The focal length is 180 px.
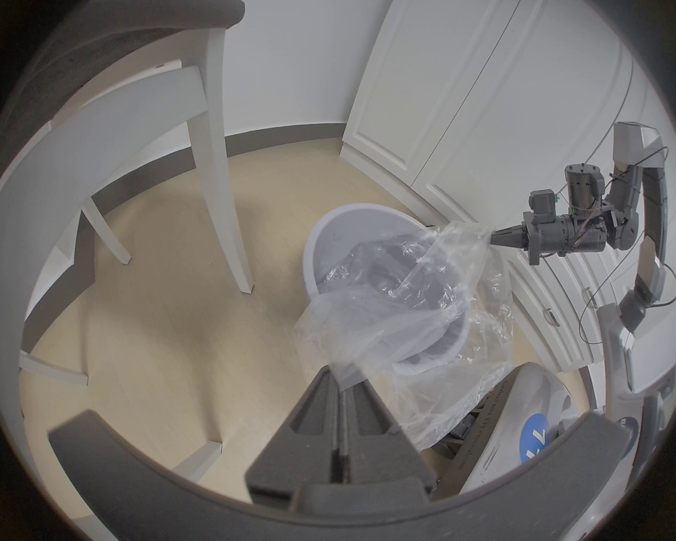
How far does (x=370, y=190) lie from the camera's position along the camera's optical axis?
0.726 meters

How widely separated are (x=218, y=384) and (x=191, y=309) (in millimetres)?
168

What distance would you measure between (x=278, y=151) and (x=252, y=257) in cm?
58.6

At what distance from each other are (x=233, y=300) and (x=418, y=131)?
2.558 ft

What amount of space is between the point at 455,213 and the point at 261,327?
725 millimetres

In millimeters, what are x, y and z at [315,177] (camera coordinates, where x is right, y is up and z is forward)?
(-90, 372, 671)

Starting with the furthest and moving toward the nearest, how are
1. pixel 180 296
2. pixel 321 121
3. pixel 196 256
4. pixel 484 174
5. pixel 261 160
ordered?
pixel 321 121 > pixel 261 160 > pixel 484 174 > pixel 196 256 > pixel 180 296

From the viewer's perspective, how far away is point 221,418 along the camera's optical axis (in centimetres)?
24.0

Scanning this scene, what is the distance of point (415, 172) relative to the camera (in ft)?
2.021

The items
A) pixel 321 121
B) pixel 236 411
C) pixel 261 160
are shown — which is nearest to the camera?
pixel 236 411

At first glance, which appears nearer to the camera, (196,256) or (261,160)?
(196,256)

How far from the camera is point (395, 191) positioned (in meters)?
0.734

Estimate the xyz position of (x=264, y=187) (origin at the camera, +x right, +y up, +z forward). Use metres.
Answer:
(-0.255, 0.288, 0.565)

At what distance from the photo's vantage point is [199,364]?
27.6cm

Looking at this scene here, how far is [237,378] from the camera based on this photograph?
0.288m

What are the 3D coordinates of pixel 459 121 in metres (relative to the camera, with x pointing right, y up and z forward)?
(0.386, 0.479, 0.406)

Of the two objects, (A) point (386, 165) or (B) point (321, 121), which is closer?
(A) point (386, 165)

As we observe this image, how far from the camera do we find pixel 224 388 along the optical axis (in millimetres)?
270

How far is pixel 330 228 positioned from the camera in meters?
0.235

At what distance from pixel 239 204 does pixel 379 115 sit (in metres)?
0.622

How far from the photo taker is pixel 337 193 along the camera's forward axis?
0.651 meters

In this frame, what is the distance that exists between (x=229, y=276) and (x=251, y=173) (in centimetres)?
43.5

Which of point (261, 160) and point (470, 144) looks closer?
point (470, 144)
